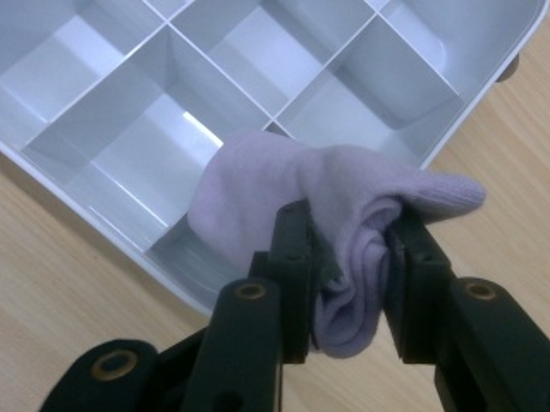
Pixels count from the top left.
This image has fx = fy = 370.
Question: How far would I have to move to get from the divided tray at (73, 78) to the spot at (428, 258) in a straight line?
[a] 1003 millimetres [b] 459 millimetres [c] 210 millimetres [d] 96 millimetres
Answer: [c] 210 millimetres

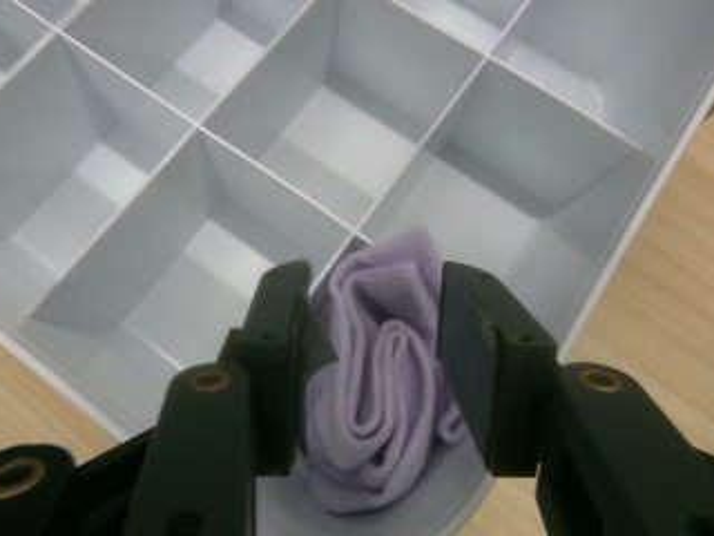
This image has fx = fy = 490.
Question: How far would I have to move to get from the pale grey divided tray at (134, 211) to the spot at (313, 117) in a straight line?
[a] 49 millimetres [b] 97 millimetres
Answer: [b] 97 millimetres

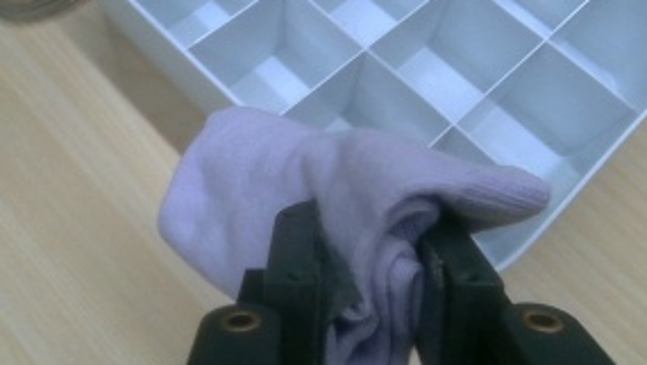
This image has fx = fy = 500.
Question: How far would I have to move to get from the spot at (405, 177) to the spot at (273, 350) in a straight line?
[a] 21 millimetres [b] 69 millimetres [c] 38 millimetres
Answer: [c] 38 millimetres

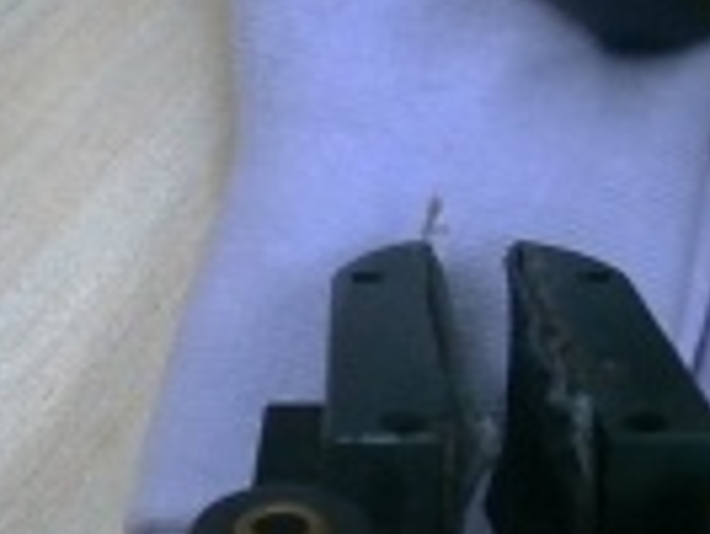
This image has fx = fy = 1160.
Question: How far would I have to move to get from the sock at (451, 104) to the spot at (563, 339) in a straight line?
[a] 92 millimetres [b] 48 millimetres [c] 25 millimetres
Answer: [b] 48 millimetres

